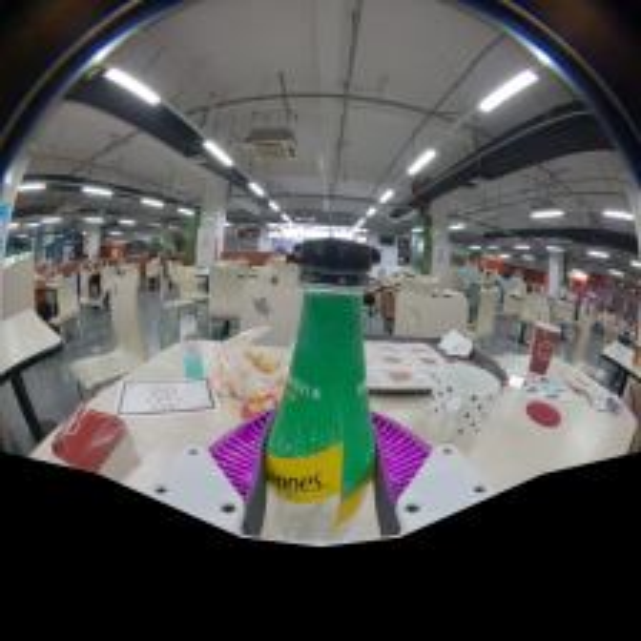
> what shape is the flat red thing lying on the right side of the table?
It's round, like a flat disc.
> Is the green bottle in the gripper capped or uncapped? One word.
Capped
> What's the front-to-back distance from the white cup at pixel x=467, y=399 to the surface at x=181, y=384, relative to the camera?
0.12 meters
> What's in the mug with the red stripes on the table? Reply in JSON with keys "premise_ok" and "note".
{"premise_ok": false, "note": "The mug on the table is white with dark dots, not red stripes."}
